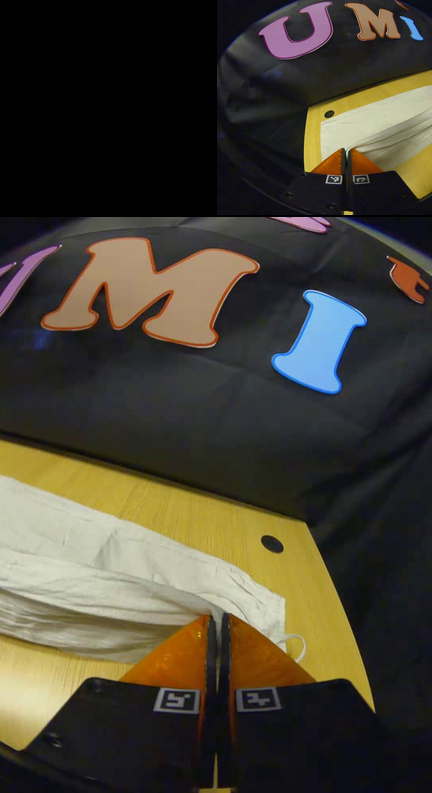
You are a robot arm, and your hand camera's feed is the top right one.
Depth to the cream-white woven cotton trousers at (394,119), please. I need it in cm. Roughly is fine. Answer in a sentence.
Along the camera's viewing axis, the cream-white woven cotton trousers at (394,119) is 28 cm out.
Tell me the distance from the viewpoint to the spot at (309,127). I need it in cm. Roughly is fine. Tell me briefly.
The depth of the spot at (309,127) is 47 cm.
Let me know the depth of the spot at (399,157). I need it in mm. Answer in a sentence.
The distance between the lens and the spot at (399,157) is 167 mm.
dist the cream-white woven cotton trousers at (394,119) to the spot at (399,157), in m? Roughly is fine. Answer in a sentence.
The cream-white woven cotton trousers at (394,119) and the spot at (399,157) sit about 0.17 m from each other.
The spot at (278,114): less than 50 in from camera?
Yes
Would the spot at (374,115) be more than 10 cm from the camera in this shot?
Yes
